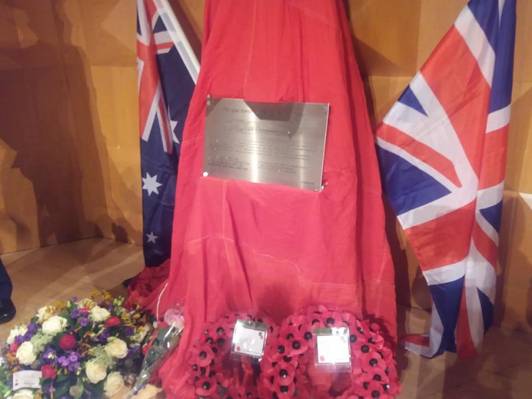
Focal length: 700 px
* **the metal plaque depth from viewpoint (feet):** 7.4
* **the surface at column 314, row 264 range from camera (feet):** 7.4
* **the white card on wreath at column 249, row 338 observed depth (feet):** 7.2
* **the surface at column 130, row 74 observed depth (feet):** 9.6
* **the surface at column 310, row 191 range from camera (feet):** 7.2
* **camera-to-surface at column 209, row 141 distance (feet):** 7.6
